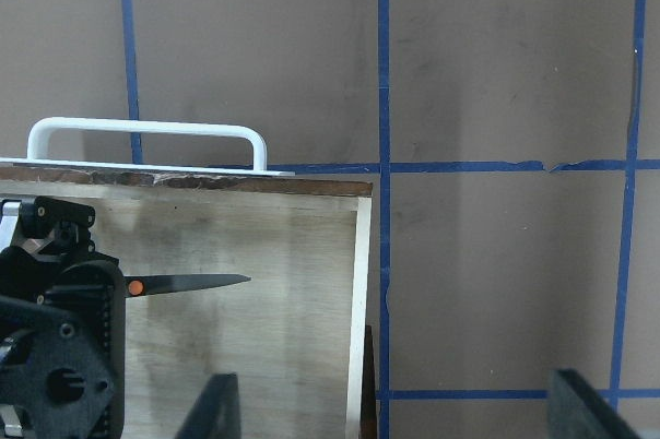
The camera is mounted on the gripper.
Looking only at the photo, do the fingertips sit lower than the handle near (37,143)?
yes
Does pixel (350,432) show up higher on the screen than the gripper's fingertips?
no
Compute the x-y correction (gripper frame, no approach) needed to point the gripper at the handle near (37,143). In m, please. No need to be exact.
0.23 m to the left, 0.08 m up
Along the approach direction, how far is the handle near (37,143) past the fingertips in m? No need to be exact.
~0.19 m
